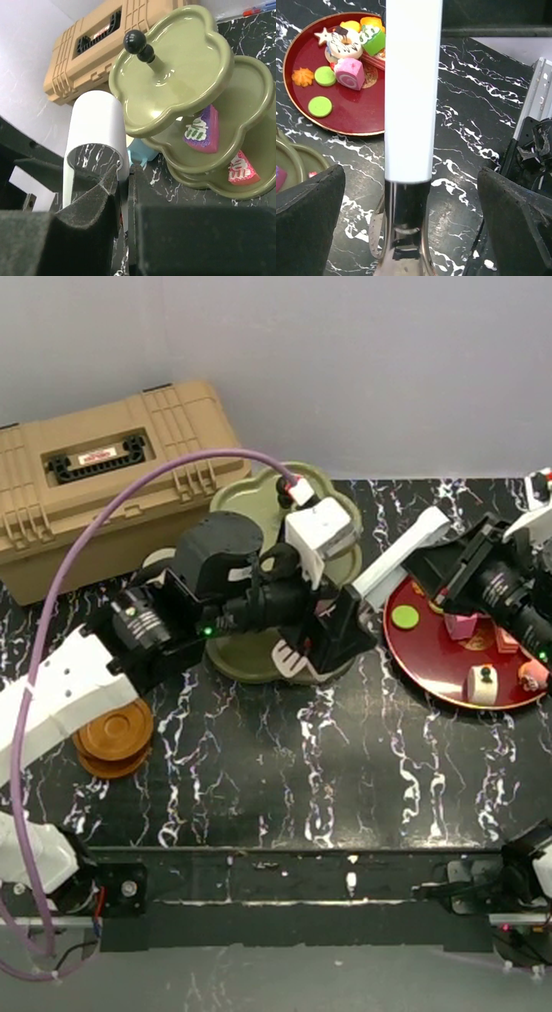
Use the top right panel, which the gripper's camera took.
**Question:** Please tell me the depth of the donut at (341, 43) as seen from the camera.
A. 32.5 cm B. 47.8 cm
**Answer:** B

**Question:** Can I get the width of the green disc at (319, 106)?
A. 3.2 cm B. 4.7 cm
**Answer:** B

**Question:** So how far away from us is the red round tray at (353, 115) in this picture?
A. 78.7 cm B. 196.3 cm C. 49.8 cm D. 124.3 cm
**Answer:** C

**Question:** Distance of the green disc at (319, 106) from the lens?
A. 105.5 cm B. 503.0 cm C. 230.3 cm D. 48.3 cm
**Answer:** D

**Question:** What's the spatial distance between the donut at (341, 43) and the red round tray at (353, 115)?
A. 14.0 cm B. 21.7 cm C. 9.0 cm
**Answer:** A

